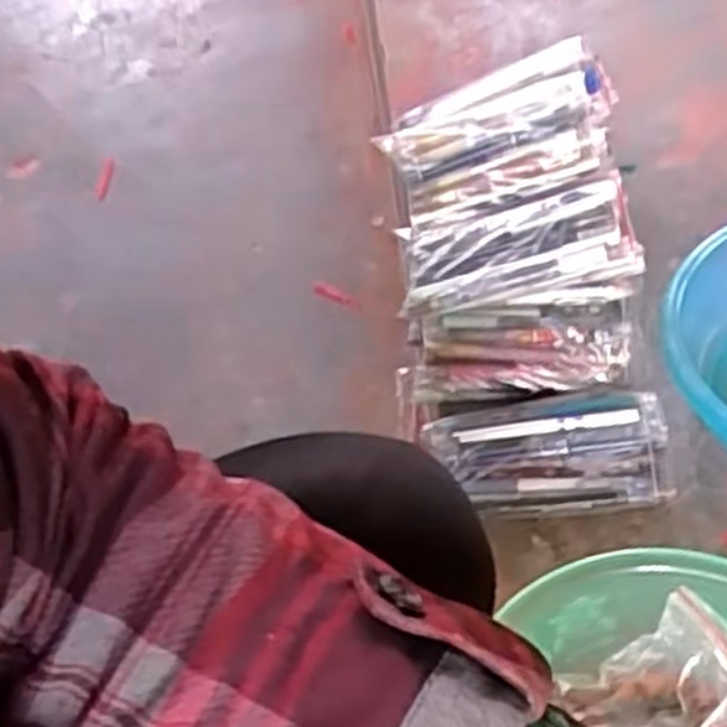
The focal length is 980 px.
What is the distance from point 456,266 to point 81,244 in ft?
2.198

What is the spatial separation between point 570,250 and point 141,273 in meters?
0.659

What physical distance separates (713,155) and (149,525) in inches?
26.99

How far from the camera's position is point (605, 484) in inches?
25.21

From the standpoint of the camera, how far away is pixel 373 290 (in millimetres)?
1026

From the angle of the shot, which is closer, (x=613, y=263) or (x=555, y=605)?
(x=555, y=605)

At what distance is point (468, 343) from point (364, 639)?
1.442ft

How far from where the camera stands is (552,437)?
0.654 meters

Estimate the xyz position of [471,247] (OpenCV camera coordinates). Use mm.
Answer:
(75, -78, 686)

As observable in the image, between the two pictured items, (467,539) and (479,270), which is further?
(479,270)

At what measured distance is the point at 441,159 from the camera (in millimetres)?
750

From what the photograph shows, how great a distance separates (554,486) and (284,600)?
0.394 meters

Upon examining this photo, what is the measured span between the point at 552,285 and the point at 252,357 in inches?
18.58

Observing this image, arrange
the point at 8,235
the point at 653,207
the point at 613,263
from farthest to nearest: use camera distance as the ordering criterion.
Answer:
the point at 8,235
the point at 653,207
the point at 613,263

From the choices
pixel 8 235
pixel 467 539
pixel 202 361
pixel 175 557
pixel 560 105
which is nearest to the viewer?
pixel 175 557

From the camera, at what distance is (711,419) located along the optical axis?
0.614 metres

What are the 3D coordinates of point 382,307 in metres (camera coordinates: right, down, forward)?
(0.021, -0.053, 1.004)

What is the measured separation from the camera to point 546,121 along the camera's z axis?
2.394 ft

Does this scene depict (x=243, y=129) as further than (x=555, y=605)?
Yes

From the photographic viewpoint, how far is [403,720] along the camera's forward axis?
0.863 ft

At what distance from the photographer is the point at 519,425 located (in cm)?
66.0

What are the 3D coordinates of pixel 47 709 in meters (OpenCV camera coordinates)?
(-0.094, 0.104, 0.292)

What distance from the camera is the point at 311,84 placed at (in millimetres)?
1246
